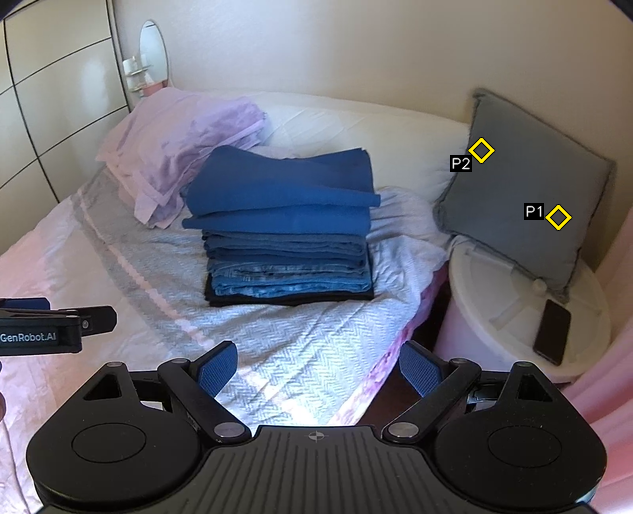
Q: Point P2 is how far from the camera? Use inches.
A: It's 23.6 inches away.
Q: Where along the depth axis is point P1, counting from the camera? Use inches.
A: The depth is 20.2 inches.
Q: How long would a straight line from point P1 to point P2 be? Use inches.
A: ~9.6 inches
